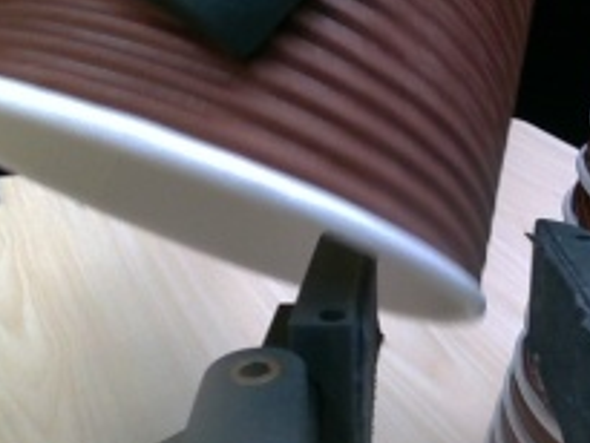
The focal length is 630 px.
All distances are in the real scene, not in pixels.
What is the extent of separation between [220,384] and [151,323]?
286 mm

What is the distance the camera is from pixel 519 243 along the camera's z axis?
0.443 metres

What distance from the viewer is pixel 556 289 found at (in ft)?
0.292

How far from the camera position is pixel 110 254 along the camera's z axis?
1.303 ft

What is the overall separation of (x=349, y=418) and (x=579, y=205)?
115 mm

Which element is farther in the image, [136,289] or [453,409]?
[136,289]

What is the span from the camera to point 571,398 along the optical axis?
0.082 metres

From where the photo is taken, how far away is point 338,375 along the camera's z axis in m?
0.075

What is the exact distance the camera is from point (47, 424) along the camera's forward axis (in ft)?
0.936

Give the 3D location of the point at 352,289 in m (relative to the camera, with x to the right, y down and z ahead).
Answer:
(0.008, 0.009, 0.081)

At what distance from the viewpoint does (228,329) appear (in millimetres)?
343

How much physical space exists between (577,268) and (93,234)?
367mm

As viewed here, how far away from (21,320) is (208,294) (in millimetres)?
93

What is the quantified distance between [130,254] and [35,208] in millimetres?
83

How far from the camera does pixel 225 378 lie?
70 mm

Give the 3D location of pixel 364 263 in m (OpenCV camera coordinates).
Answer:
(0.010, 0.006, 0.088)

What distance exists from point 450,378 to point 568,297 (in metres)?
0.249

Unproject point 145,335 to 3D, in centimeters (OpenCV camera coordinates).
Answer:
(-7.4, 5.8, 33.6)

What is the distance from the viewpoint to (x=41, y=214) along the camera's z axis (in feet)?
1.420

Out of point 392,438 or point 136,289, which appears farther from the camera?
point 136,289
